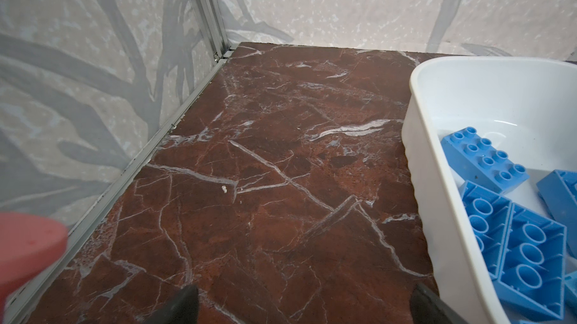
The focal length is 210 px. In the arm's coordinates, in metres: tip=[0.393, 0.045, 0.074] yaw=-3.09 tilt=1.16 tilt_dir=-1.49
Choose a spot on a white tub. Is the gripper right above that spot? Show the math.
White tub: pixel (535, 104)
Where the gripper would land: (306, 321)
Offset right in the image ≈ 0.232 m
Offset up in the image ≈ 0.164 m
Image right, in the arm's axes = (cos(yaw), sin(yaw)) = (cos(-3.09), sin(-3.09)) = (-0.999, -0.052)
Image up, in the arm's axes = (-sin(yaw), cos(yaw)) = (0.052, -0.999)
Move = offset right × image right + offset up × image up = 0.232 × (-0.999, -0.052) + 0.164 × (0.052, -0.999) = (-0.223, -0.176) m
Goal = tip + move = (0.393, 0.045) + (-0.223, -0.176) = (0.170, -0.131) m
Distance to move = √((-0.223)² + (-0.176)²) = 0.284 m
Lined up (within 0.02 m)? 0.284 ≥ 0.02, so no
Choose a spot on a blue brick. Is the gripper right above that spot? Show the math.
Blue brick: pixel (484, 166)
Where the gripper would land: (306, 321)
Offset right in the image ≈ 0.153 m
Offset up in the image ≈ 0.099 m
Image right, in the arm's axes = (cos(yaw), sin(yaw)) = (cos(-3.09), sin(-3.09)) = (-0.999, -0.052)
Image up, in the arm's axes = (-sin(yaw), cos(yaw)) = (0.052, -0.999)
Move = offset right × image right + offset up × image up = 0.153 × (-0.999, -0.052) + 0.099 × (0.052, -0.999) = (-0.148, -0.107) m
Goal = tip + move = (0.393, 0.045) + (-0.148, -0.107) = (0.245, -0.062) m
Distance to move = √((-0.148)² + (-0.107)²) = 0.183 m
Lined up (within 0.02 m)? 0.183 ≥ 0.02, so no
